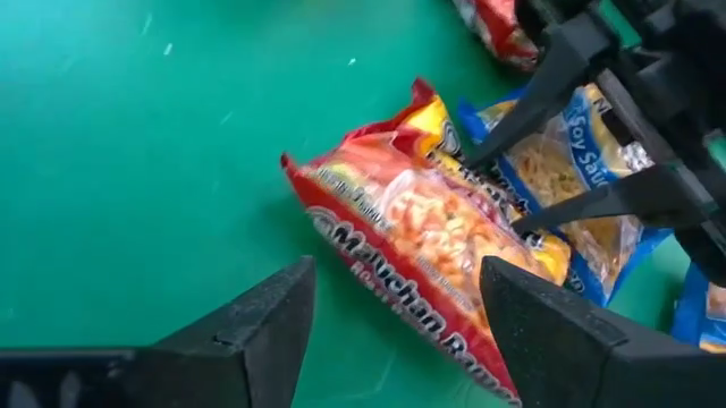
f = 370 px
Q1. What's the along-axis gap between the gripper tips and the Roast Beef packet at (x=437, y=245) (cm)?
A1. 3.1 cm

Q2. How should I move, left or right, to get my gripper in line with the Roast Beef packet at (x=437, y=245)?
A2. right

